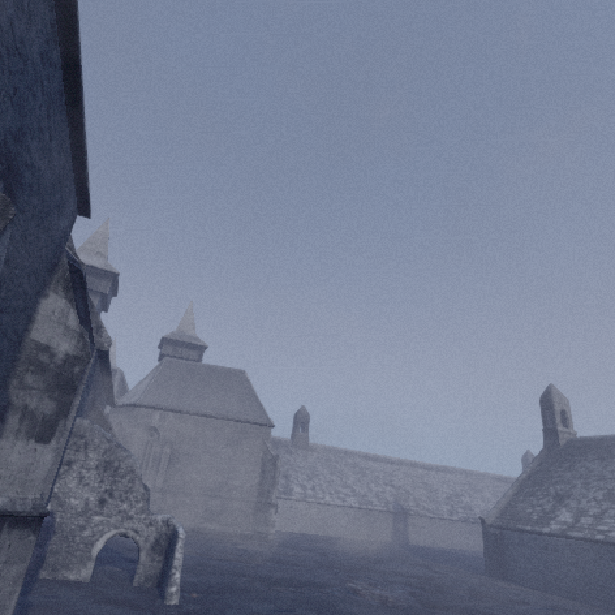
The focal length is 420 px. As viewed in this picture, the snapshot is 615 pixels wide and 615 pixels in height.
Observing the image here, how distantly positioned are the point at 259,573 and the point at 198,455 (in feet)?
43.9

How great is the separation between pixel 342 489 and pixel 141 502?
35.0 m

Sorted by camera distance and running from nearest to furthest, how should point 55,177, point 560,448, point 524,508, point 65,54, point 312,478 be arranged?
1. point 65,54
2. point 55,177
3. point 524,508
4. point 560,448
5. point 312,478

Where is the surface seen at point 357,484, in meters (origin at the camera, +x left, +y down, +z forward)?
(-5.36, 19.45, 46.61)

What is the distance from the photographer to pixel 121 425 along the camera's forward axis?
29853 millimetres

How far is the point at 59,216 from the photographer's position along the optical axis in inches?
260

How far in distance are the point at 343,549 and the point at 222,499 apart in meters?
9.94

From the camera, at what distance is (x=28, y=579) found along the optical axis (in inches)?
461

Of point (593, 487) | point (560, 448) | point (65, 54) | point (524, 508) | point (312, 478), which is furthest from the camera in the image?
point (312, 478)

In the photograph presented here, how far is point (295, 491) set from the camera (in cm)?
4194

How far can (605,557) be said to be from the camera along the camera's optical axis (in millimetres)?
21390

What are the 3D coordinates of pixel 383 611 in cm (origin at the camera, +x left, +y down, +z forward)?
(-244, 993, 1392)

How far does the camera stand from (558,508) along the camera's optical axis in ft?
83.2

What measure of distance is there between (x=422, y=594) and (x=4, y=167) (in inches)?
812

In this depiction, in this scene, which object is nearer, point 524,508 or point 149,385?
point 524,508

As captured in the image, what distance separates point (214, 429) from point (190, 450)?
212 centimetres

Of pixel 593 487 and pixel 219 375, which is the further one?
pixel 219 375

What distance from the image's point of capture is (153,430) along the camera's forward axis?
29572 mm

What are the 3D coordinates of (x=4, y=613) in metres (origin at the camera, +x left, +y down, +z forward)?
(4.37, 4.39, 5.85)

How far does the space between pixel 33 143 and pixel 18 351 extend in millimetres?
3281

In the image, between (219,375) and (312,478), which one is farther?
(312,478)

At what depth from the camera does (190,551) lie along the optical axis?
2055 centimetres

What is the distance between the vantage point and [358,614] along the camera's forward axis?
13.1m
